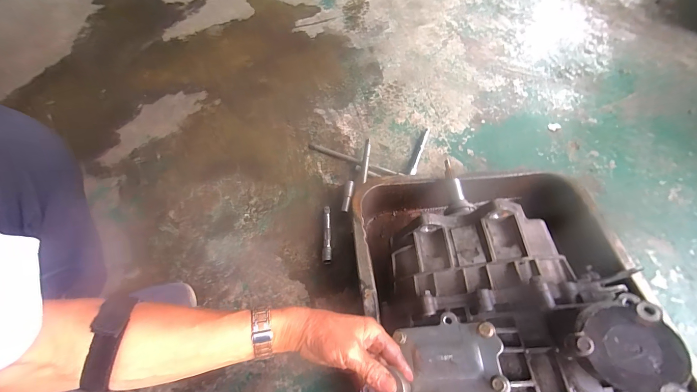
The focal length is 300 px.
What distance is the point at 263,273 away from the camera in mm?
579

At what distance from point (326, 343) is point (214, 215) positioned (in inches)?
17.78

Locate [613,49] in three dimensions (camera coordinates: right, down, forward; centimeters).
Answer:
(86.0, -47.6, 96.9)

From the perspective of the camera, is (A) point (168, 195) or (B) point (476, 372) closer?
(B) point (476, 372)

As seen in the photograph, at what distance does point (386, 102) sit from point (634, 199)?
2.025ft

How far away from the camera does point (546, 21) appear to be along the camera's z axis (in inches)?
41.86

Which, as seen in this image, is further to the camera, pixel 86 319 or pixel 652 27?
pixel 652 27

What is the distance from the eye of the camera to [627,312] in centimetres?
29.1

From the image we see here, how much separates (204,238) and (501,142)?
2.404 feet

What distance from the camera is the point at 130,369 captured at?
0.260 meters

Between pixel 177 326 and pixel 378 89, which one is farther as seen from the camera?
pixel 378 89

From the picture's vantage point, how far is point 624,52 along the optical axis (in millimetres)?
956

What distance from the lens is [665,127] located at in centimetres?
77.2

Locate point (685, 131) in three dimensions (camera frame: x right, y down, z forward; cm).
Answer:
(86.7, -16.6, 76.7)

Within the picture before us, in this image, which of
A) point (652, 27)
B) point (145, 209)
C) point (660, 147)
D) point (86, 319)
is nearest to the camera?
point (86, 319)

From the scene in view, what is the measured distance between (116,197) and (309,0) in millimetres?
1015

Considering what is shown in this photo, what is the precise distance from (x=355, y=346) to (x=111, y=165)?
74.4 centimetres

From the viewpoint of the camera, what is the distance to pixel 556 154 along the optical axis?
736 millimetres

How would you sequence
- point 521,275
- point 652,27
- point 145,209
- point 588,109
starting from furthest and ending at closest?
point 652,27 > point 588,109 > point 145,209 > point 521,275

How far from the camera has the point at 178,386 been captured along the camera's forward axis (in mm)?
483

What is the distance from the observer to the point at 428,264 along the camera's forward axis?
1.426ft

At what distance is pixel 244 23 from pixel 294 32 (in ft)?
0.727

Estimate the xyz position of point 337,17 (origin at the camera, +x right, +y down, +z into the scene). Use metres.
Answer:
(-0.042, -0.661, 1.103)
